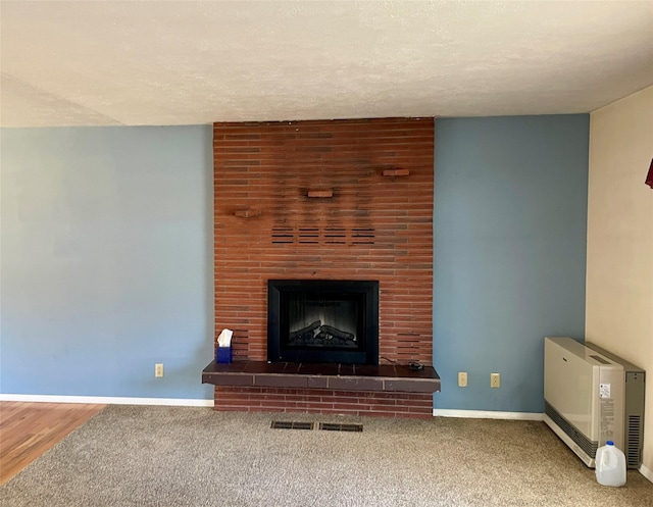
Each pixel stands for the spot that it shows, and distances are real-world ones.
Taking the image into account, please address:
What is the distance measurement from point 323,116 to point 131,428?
272 cm

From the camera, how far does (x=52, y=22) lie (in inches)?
67.9

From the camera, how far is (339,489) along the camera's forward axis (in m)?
2.37

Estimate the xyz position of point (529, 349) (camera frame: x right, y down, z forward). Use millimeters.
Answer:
(1566, 742, 3293)

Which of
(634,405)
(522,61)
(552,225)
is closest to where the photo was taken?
(522,61)

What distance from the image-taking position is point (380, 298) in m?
3.31

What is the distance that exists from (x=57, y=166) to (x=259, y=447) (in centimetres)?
281

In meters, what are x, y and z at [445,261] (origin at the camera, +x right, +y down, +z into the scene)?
(0.93, 0.06, 3.33)

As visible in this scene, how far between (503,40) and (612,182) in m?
1.60

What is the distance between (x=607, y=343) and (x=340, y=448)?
1959mm

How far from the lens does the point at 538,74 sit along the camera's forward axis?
2.32m

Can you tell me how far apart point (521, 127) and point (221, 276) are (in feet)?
8.54

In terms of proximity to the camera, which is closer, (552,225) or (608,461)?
(608,461)

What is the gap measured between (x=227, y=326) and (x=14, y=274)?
192cm

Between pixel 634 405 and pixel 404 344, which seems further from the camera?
pixel 404 344

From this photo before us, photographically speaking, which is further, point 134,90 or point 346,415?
point 346,415

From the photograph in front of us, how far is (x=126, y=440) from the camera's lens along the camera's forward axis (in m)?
2.96

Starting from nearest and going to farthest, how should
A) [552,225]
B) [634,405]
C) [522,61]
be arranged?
[522,61] → [634,405] → [552,225]

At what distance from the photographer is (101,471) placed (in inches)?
101

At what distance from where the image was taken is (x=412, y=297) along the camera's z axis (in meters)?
3.29

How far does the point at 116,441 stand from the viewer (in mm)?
2945

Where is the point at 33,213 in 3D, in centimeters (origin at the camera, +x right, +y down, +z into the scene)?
(-248, -34, 361)

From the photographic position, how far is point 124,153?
3.53 meters
